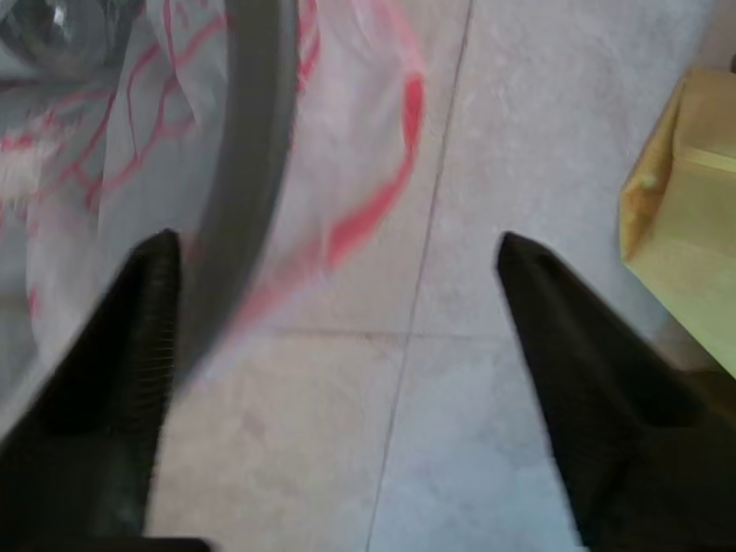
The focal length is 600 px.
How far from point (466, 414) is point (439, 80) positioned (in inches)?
11.21

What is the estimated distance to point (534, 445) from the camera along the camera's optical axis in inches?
22.60

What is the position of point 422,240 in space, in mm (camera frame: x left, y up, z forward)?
(-39, 28, 464)

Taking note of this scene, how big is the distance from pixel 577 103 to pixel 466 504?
14.46 inches

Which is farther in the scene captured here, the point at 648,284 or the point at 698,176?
the point at 648,284

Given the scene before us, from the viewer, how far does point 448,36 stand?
0.410 metres

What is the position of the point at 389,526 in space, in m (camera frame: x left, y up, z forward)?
(-0.018, -0.233, 0.561)

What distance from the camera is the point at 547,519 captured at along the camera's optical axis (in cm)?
61.6

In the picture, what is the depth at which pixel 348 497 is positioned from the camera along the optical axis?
1.760 ft

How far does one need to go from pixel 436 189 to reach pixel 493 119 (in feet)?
0.208

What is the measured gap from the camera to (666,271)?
1.545ft

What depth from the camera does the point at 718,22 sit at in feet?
1.505

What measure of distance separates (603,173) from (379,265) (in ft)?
0.617

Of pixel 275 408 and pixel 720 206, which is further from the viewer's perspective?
pixel 275 408

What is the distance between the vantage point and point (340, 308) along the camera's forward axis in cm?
46.8

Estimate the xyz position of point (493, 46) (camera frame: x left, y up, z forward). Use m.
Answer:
(-0.085, 0.158, 0.421)

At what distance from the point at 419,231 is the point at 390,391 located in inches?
5.50

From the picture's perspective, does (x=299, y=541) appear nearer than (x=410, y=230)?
No

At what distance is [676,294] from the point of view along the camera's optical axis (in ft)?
1.550

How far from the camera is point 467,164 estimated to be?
45.0 centimetres

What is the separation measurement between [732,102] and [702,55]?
0.211ft
